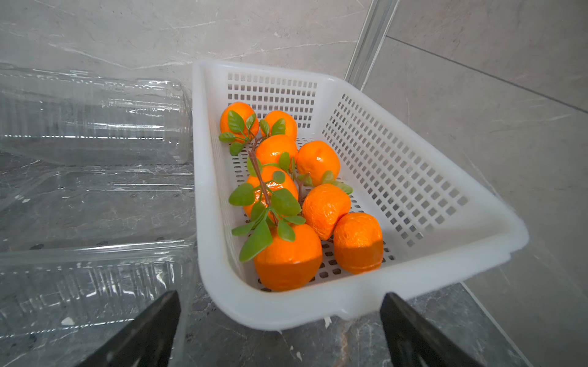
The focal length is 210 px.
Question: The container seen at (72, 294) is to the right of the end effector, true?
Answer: No

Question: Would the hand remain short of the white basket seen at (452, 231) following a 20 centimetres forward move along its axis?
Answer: No

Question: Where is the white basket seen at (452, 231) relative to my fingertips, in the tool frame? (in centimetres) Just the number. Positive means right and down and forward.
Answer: (18.1, 5.4, 11.6)

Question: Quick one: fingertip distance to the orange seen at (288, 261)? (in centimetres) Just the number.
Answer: 5.8

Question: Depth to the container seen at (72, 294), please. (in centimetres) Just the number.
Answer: 16.5

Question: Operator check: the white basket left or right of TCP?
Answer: right

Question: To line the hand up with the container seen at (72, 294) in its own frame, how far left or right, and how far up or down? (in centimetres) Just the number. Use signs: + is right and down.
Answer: (-17.1, 6.1)

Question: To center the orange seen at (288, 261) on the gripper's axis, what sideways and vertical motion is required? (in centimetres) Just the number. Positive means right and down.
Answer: (0.3, 2.9)

